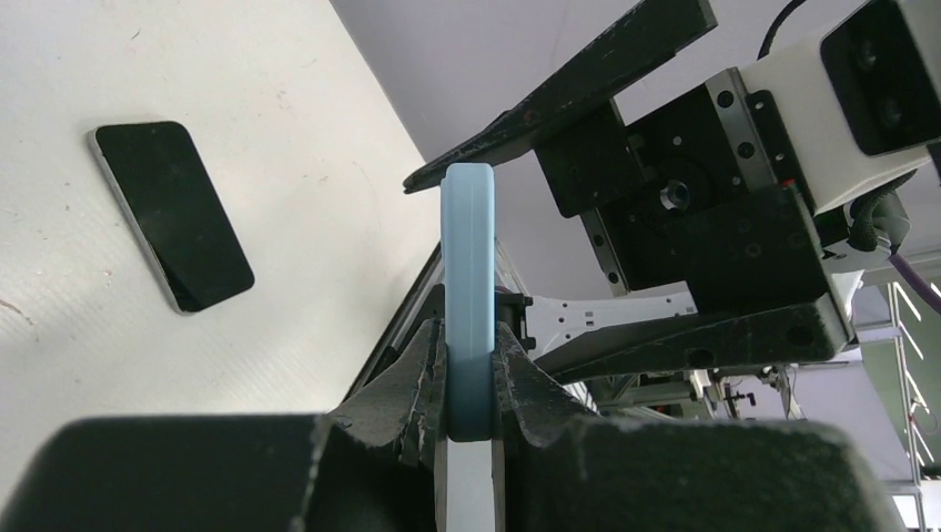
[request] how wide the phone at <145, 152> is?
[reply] It measures about 7 centimetres.
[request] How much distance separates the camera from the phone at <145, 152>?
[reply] Depth: 35 centimetres.
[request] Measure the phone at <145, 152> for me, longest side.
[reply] 14 centimetres.
